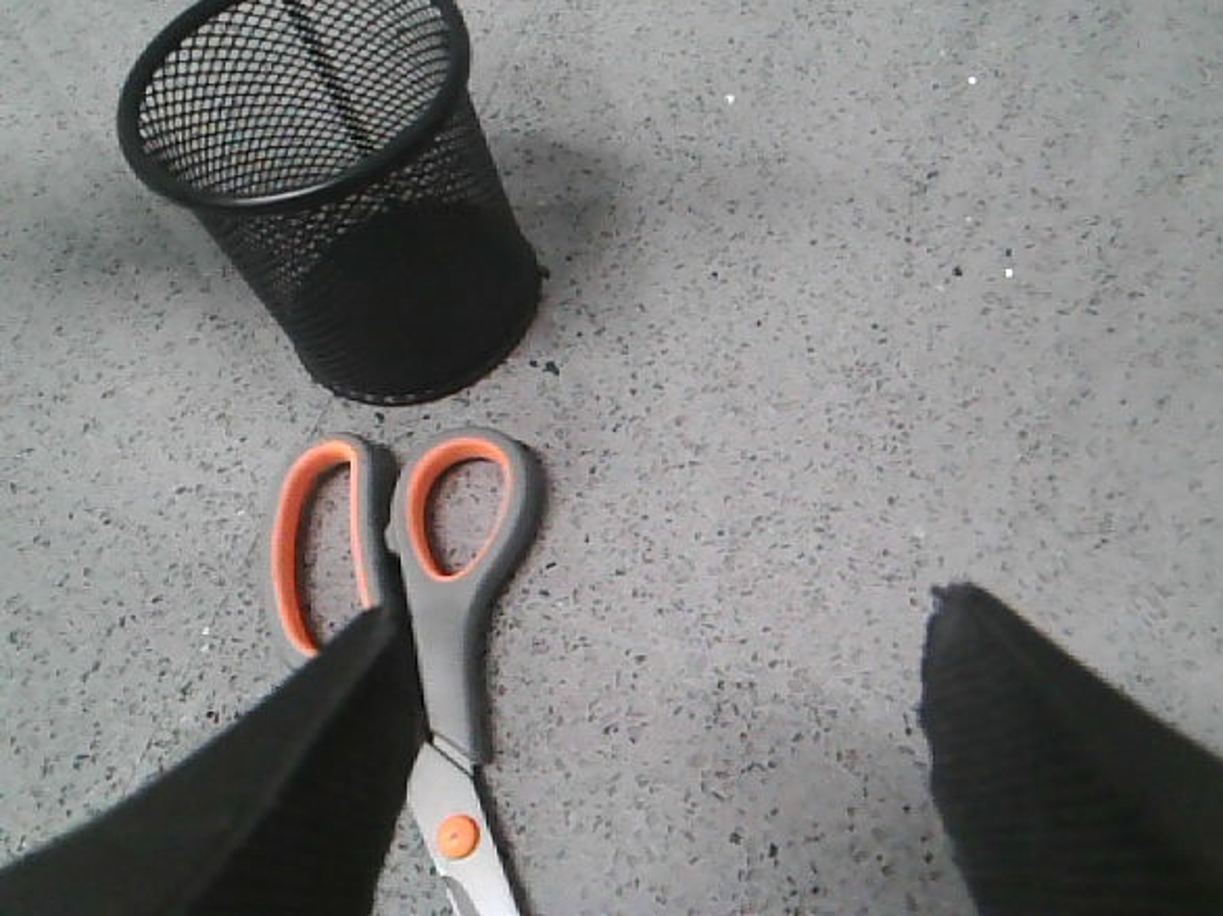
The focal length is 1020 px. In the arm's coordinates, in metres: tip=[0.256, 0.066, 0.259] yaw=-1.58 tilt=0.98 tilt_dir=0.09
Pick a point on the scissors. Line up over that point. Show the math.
Scissors: pixel (447, 601)
Where the gripper would land: (781, 888)
Offset right in the image: about -0.081 m
Offset up in the image: about 0.070 m
Image right, in the arm's axes = (cos(yaw), sin(yaw)) = (cos(-1.58), sin(-1.58)) = (-0.009, -1.000)
Image up, in the arm's axes = (-sin(yaw), cos(yaw)) = (1.000, -0.009)
Move = offset right * image right + offset up * image up = -0.081 * (-0.009, -1.000) + 0.070 * (1.000, -0.009) = (0.071, 0.080) m
Target = tip + move = (0.256, 0.066) + (0.071, 0.080) = (0.327, 0.146) m
Distance to move = sqrt(0.071^2 + 0.080^2) = 0.107 m
Lined up already (within 0.02 m)? 0.107 >= 0.02, so no
